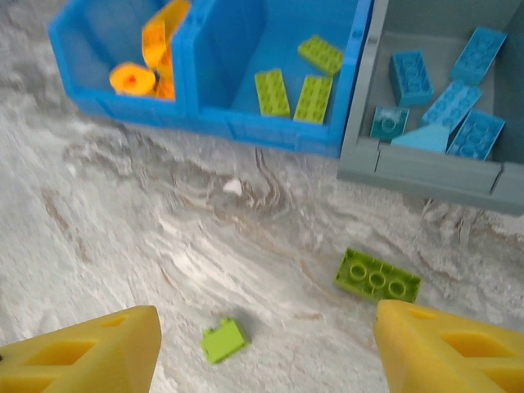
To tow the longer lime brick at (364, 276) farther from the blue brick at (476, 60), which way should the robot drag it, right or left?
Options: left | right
left
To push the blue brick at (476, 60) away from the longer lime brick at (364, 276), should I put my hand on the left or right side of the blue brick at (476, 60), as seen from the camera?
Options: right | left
left
